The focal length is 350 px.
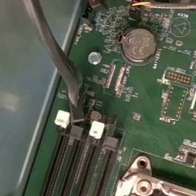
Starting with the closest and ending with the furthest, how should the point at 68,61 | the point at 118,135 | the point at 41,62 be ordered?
the point at 68,61 → the point at 41,62 → the point at 118,135

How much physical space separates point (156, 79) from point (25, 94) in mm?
77

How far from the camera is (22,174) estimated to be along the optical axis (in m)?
0.21

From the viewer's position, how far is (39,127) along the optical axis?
20.8 centimetres

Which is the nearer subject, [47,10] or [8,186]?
[47,10]

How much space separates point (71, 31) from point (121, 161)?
0.08m

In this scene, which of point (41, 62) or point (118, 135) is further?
point (118, 135)

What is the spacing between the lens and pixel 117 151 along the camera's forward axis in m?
0.20

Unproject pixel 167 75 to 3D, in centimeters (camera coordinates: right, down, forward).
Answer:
(4.2, -1.3, 20.4)

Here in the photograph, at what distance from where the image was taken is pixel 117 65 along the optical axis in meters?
0.21

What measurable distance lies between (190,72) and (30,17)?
0.11 m

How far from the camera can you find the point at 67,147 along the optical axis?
20.7 centimetres

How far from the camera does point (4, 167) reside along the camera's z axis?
178mm

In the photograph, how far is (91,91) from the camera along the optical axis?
21.1 cm

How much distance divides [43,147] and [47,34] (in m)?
0.10

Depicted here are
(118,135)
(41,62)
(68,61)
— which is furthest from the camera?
(118,135)

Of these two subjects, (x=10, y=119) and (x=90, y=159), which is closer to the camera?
(x=10, y=119)

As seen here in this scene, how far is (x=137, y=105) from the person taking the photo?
205mm

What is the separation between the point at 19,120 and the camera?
18.0 centimetres

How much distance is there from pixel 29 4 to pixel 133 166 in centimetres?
11.6

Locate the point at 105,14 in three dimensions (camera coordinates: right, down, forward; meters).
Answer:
(0.005, -0.051, 0.213)

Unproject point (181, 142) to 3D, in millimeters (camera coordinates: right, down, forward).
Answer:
(50, 26, 199)

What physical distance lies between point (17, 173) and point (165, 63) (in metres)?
0.11
